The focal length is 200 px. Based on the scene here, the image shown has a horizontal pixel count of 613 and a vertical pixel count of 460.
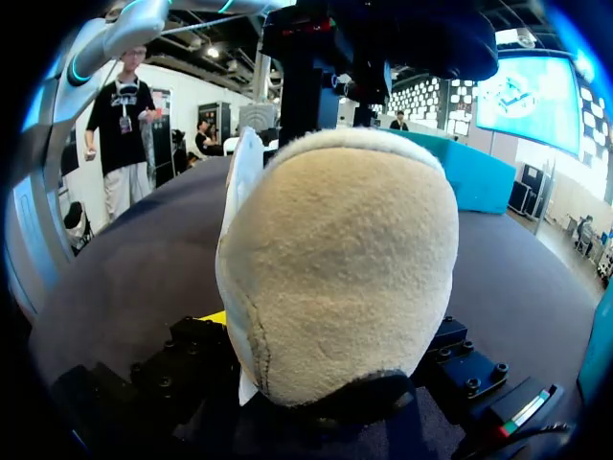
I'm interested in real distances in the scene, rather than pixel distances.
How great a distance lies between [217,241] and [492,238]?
43.1 cm

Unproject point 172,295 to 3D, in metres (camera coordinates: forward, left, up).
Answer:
(0.134, 0.126, -0.051)

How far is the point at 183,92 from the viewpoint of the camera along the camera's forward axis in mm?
2554

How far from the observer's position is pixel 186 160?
110.37 inches

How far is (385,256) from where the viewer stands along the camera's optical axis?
4.3 centimetres

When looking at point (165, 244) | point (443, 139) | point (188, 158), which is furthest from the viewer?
point (188, 158)

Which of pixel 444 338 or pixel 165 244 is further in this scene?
pixel 165 244

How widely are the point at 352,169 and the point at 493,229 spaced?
43.1 centimetres

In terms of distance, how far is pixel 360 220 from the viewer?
0.042m

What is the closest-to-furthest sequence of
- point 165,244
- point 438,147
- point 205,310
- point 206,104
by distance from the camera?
point 205,310, point 165,244, point 438,147, point 206,104

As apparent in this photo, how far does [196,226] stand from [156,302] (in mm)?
136

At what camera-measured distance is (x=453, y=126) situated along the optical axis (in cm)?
424.5

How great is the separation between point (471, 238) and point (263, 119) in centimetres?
308.5

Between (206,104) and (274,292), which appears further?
(206,104)

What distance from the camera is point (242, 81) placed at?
4320mm

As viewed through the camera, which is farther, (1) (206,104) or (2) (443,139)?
(1) (206,104)

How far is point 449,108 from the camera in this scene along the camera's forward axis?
13.570ft

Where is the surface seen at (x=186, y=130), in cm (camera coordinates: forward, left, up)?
(300.8, 269.4, 211.7)

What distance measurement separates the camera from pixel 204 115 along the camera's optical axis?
11.710ft

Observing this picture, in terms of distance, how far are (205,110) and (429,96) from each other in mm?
6313

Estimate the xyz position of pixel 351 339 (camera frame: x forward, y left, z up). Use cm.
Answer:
(4.4, -0.8, -2.5)

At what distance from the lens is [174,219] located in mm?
250

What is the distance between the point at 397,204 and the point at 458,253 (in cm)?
24.3
